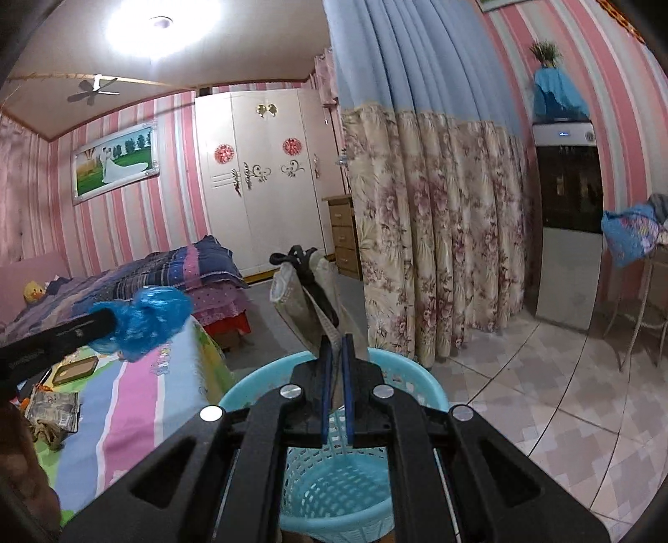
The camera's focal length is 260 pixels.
Camera distance of pixel (366,70)? A rough figure will do.
=> about 0.59 metres
With pixel (404,187) as zero, what's the depth of pixel (244,85)? A rough figure will do.
=> about 1.96 metres
Say how far pixel (244,85) is from pixel (162,369). A rough figure will do.
=> about 3.71 metres
distance pixel (529,217) and pixel (404,187)
A rough figure will do.
=> about 0.97 metres
how about pixel (162,369), is it farther than 0.8 metres from the camera
True or false?
=> false
From this vantage point, how far off is pixel (474,232)? A rough figure will do.
=> about 0.89 metres
Between pixel (287,90) and pixel (366,70), what's the distance? A rough figure will do.
=> about 2.50 metres
